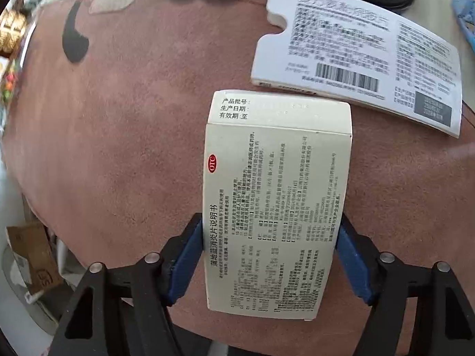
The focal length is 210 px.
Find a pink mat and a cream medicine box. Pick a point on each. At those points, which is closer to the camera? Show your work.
Pink mat: at (129, 132), depth ~ 15.8 cm
Cream medicine box: at (276, 201), depth ~ 9.7 cm
Compare the depths: 9.7 < 15.8
Closer to the camera: cream medicine box
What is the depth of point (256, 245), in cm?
10.1
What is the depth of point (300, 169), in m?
0.096
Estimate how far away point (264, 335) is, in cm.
15.9
